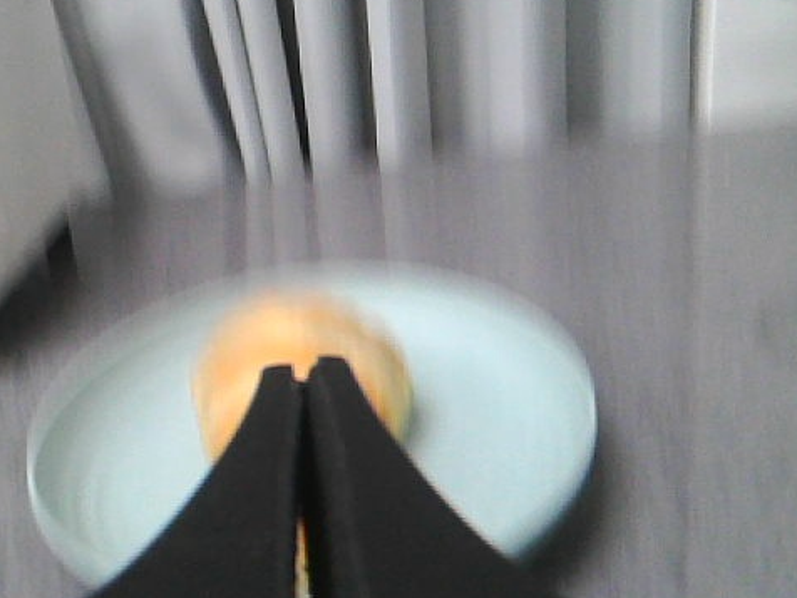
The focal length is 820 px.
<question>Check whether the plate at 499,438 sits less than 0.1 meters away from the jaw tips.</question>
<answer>no</answer>
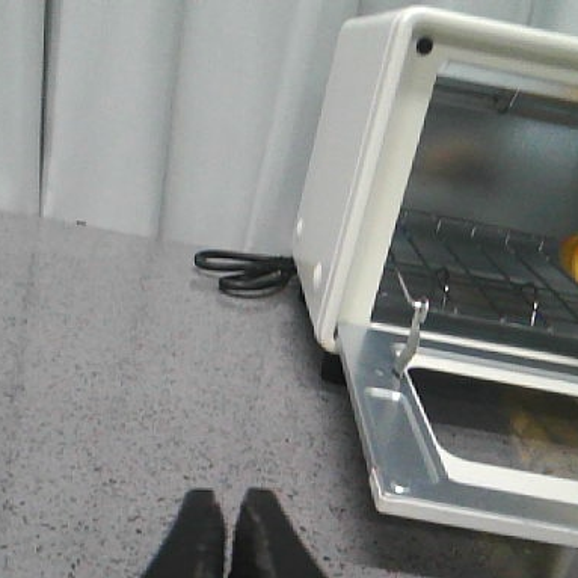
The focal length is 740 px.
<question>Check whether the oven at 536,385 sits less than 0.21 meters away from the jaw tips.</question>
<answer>no</answer>
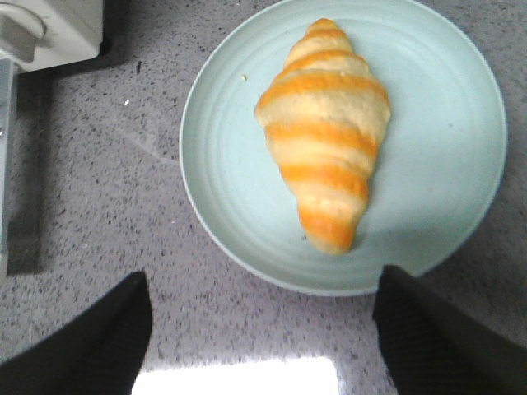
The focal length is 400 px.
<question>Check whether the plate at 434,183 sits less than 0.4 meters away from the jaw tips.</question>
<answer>yes</answer>
